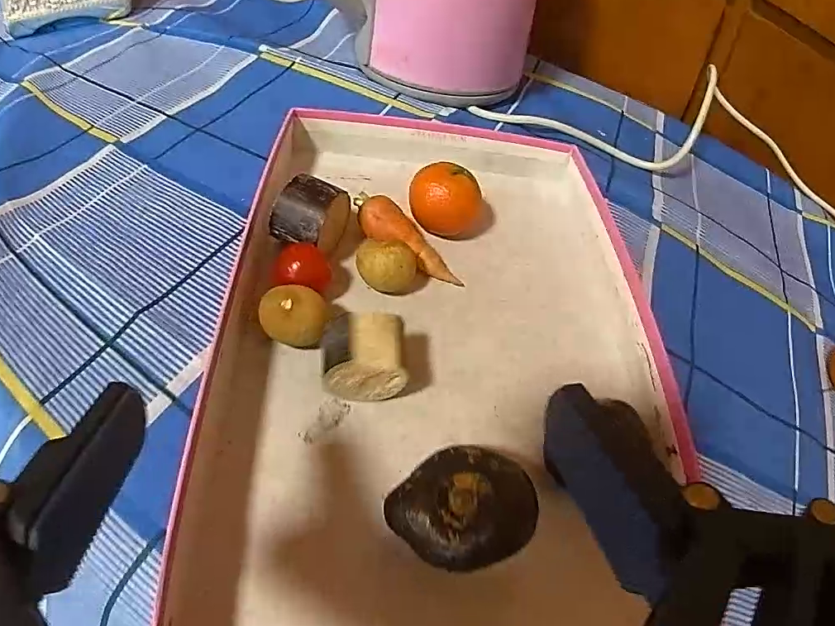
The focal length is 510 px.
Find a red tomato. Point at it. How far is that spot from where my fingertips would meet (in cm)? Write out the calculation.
Where the fingertips would meet: pixel (343, 371), depth ≈ 13.1 cm
Red tomato: pixel (299, 262), depth ≈ 22.3 cm
Ahead = object depth - fingertip depth = 22.3 - 13.1 = 9.2 cm
Right of the fingertips ≈ -1.9 cm
Down from the fingertips ≈ -2.5 cm
Total distance = sqrt(ahead^2 + right^2 + down^2) = sqrt(9.2^2 + (-1.9)^2 + (-2.5)^2) = 9.7 cm
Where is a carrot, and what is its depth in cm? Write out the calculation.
Position in the image: (382, 221)
Edge pixels: (357, 197), (440, 280)
Apparent size = sqrt((440 - 357)^2 + (280 - 197)^2) = 117 px
True size ≈ 5.9 cm
Distance = focal length * true size / apparent size = 510 * 5.9 / 117 = 25.7 cm
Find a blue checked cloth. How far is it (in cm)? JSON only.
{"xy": [33, 206], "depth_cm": 27.2}
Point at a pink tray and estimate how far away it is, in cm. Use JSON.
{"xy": [295, 609], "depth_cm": 13.6}
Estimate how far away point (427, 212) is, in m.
0.261
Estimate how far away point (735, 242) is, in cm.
30.7
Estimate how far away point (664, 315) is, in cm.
24.8
